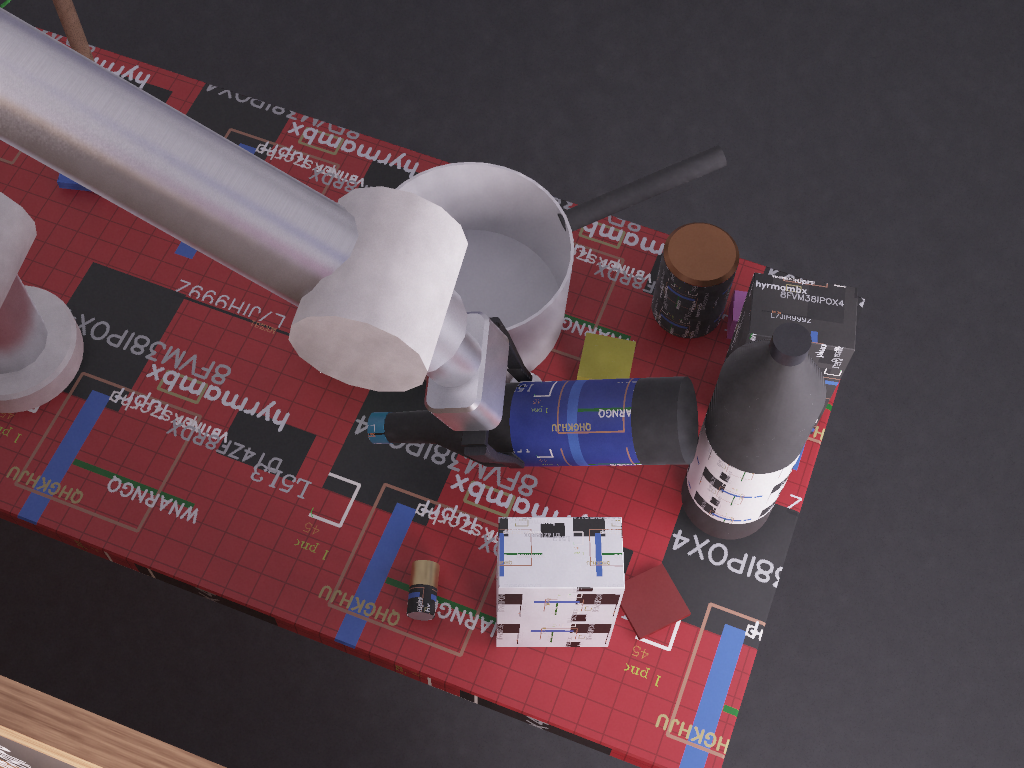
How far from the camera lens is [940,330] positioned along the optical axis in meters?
2.11

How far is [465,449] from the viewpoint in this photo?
1.12m

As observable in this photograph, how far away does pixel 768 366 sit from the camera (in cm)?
106.2

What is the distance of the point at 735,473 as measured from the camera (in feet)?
3.84

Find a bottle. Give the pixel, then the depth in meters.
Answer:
(753, 433), 1.098 meters

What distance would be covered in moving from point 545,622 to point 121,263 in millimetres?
603

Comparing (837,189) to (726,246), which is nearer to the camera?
(726,246)

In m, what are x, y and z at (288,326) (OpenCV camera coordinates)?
(-0.229, -0.059, 1.395)

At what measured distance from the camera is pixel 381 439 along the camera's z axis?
4.147 ft

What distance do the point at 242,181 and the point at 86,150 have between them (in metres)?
0.10

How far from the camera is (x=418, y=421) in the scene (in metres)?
1.25

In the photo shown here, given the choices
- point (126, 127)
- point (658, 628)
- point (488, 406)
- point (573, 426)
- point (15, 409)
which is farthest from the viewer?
point (15, 409)

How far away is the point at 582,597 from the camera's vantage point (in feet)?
3.68

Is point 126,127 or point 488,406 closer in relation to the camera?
point 126,127

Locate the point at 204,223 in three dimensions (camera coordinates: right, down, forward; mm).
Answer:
(-205, -107, 908)

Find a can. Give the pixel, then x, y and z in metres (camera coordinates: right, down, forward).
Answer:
[694,279], at (0.175, -0.100, 1.303)

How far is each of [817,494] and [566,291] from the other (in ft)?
2.64

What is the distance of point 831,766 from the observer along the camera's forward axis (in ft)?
5.89

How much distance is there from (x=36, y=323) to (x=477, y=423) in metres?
0.49
